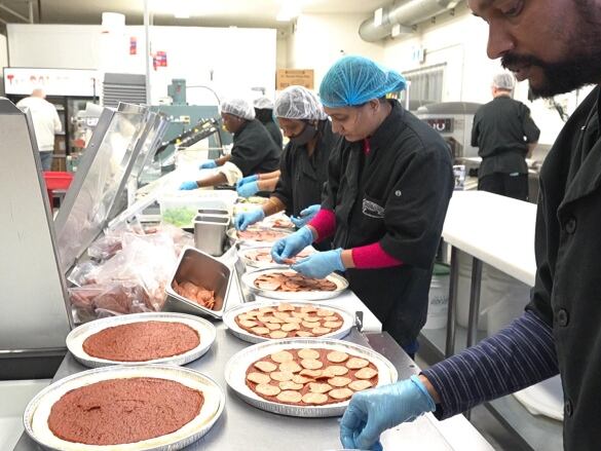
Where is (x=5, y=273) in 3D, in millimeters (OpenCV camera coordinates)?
(-626, 102, 1149)

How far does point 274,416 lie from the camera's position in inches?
43.1

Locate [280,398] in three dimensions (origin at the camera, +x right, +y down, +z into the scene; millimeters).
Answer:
(-41, 354, 1141)

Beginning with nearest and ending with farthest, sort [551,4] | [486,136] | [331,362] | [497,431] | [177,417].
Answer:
[551,4] < [177,417] < [331,362] < [497,431] < [486,136]

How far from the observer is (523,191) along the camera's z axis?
576 cm

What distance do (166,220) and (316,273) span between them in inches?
45.3

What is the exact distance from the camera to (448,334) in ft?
10.9

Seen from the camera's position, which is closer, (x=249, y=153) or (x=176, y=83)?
(x=249, y=153)

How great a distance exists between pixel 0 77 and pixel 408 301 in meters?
8.41

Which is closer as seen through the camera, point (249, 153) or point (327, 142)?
point (327, 142)

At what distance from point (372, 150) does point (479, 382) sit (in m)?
1.17

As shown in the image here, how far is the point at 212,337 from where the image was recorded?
1.40 metres

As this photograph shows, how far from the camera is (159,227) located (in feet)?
8.14

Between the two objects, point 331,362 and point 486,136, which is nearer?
point 331,362

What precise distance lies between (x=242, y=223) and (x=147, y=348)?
5.14 ft

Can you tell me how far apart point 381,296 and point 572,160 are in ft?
4.08

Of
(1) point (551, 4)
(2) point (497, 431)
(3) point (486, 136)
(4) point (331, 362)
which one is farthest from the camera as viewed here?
(3) point (486, 136)

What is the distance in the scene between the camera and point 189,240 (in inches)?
96.8

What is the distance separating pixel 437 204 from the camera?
1.95m

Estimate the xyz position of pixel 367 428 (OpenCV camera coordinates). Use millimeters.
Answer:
(116, 357, 986)

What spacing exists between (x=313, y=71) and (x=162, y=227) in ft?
27.0

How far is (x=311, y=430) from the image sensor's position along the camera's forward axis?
41.4 inches

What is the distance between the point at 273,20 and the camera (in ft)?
36.3
